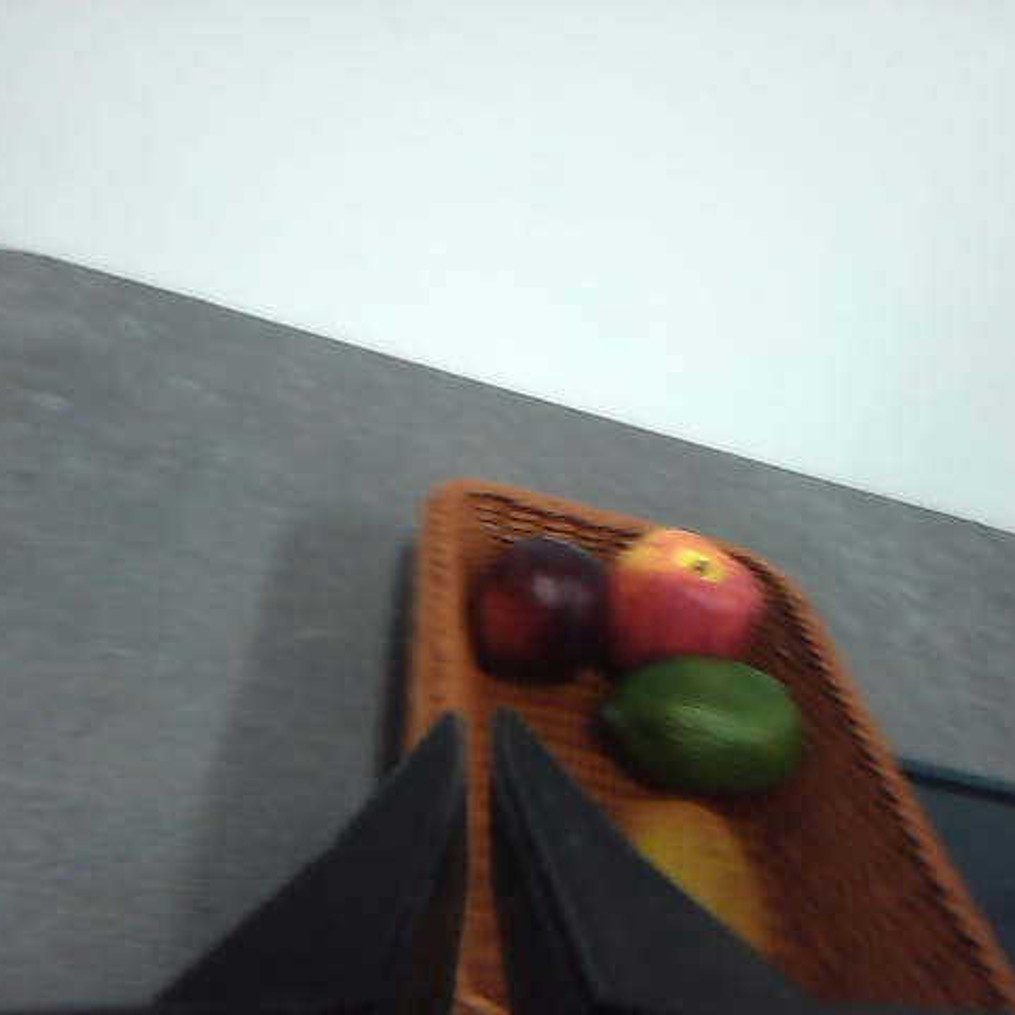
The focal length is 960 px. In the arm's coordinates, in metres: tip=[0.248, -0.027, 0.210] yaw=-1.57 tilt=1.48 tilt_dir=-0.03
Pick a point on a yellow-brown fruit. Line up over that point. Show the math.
Yellow-brown fruit: at (700, 855)
Where the gripper would land: below the image
Gap right in the image ~ 0.112 m
Gap up in the image ~ 0.133 m
Image right, in the arm's axes = (cos(yaw), sin(yaw)) = (cos(-1.57), sin(-1.57)) = (0.001, -1.000)
Image up, in the arm's axes = (-sin(yaw), cos(yaw)) = (1.000, 0.001)
Move = gap right * image right + gap up * image up = 0.112 * (0.001, -1.000) + 0.133 * (1.000, 0.001) = (0.133, -0.112) m
New position = tip + move = (0.248, -0.027) + (0.133, -0.112) = (0.381, -0.139) m
Length of the move = sqrt(0.133**2 + (-0.112)**2) = 0.174 m
Already lined up (within 0.02 m)? 0.174 >= 0.02, so no
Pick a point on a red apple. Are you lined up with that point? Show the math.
Red apple: at (688, 597)
Where the gripper would land: below the image
Gap right in the image ~ 0.125 m
Gap up in the image ~ 0.261 m
Image right, in the arm's axes = (cos(yaw), sin(yaw)) = (cos(-1.57), sin(-1.57)) = (0.001, -1.000)
Image up, in the arm's axes = (-sin(yaw), cos(yaw)) = (1.000, 0.001)
Move = gap right * image right + gap up * image up = 0.125 * (0.001, -1.000) + 0.261 * (1.000, 0.001) = (0.261, -0.125) m
New position = tip + move = (0.248, -0.027) + (0.261, -0.125) = (0.509, -0.152) m
Length of the move = sqrt(0.261**2 + (-0.125)**2) = 0.289 m
Lined up (within 0.02 m)? 0.289 >= 0.02, so no
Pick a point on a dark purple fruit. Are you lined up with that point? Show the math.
Dark purple fruit: at (536, 610)
Where the gripper would land: below the image
Gap right in the image ~ 0.061 m
Gap up in the image ~ 0.249 m
Image right, in the arm's axes = (cos(yaw), sin(yaw)) = (cos(-1.57), sin(-1.57)) = (0.001, -1.000)
Image up, in the arm's axes = (-sin(yaw), cos(yaw)) = (1.000, 0.001)
Move = gap right * image right + gap up * image up = 0.061 * (0.001, -1.000) + 0.249 * (1.000, 0.001) = (0.249, -0.061) m
New position = tip + move = (0.248, -0.027) + (0.249, -0.061) = (0.497, -0.088) m
Length of the move = sqrt(0.249**2 + (-0.061)**2) = 0.256 m
Lined up (within 0.02 m)? 0.256 >= 0.02, so no
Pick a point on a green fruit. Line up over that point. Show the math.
Green fruit: at (709, 724)
Where the gripper would land: below the image
Gap right in the image ~ 0.132 m
Gap up in the image ~ 0.205 m
Image right, in the arm's axes = (cos(yaw), sin(yaw)) = (cos(-1.57), sin(-1.57)) = (0.001, -1.000)
Image up, in the arm's axes = (-sin(yaw), cos(yaw)) = (1.000, 0.001)
Move = gap right * image right + gap up * image up = 0.132 * (0.001, -1.000) + 0.205 * (1.000, 0.001) = (0.205, -0.132) m
New position = tip + move = (0.248, -0.027) + (0.205, -0.132) = (0.453, -0.159) m
Length of the move = sqrt(0.205**2 + (-0.132)**2) = 0.244 m
Already lined up (within 0.02 m)? 0.244 >= 0.02, so no
